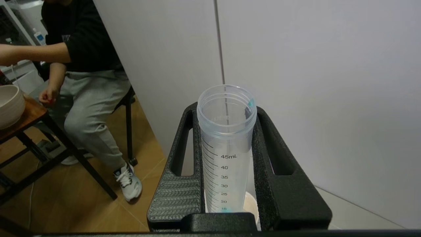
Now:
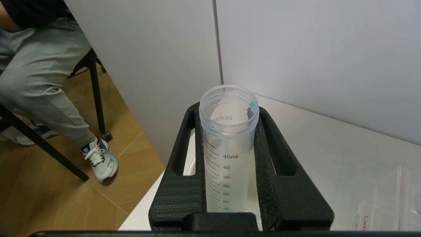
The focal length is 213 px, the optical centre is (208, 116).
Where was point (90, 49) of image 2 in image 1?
[128, 90]
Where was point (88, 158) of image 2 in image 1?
[119, 180]
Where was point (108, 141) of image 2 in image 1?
[134, 166]
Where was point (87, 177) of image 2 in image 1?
[116, 196]
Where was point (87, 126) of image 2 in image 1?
[121, 154]
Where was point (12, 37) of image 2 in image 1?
[73, 83]
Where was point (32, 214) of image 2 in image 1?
[70, 225]
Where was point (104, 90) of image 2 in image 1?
[132, 119]
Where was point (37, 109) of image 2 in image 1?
[88, 141]
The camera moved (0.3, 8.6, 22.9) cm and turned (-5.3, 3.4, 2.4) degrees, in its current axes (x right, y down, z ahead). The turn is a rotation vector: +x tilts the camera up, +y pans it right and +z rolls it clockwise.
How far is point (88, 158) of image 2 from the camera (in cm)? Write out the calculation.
In image 1: (119, 180)
Lens distortion: small
Corrected for the turn = (119, 180) rotated by (5.3, -3.4, -2.4) degrees = (109, 164)
Parallax in x = 109 − 88 = 21 px
Pixels from centre = 109 − 208 = -99 px
Depth = (focal length × move right − pixels from centre × move ahead) ÷ parallax = (213 × 0.3 − (-99) × 22.9) ÷ 21 = (63.9 − (-2267.1)) ÷ 21 = 2331 ÷ 21 = 111.0 cm
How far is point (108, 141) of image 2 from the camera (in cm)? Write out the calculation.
In image 1: (134, 166)
Lens distortion: small
Corrected for the turn = (134, 166) rotated by (5.3, -3.4, -2.4) degrees = (123, 150)
Parallax in x = 123 − 108 = 15 px
Pixels from centre = 123 − 208 = -85 px
Depth = (focal length × move right − pixels from centre × move ahead) ÷ parallax = (213 × 0.3 − (-85) × 22.9) ÷ 15 = (63.9 − (-1946.5)) ÷ 15 = 2010.4 ÷ 15 = 134.0 cm
